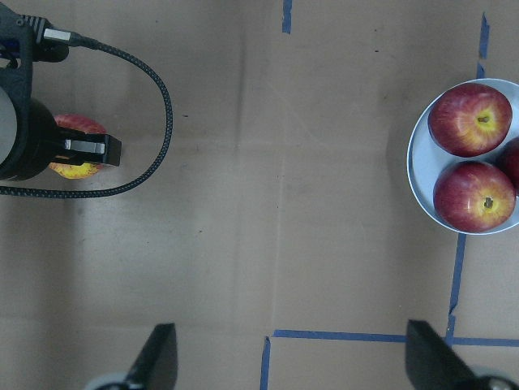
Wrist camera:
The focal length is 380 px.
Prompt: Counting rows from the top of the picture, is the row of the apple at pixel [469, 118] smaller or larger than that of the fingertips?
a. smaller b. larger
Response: a

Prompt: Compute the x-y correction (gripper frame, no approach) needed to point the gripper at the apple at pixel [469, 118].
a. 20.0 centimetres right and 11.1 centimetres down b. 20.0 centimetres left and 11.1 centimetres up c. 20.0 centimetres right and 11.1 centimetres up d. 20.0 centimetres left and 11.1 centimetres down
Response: c

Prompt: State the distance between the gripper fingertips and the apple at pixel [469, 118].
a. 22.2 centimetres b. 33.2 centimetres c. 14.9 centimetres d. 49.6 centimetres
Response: b

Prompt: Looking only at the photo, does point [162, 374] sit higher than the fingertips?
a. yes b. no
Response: b

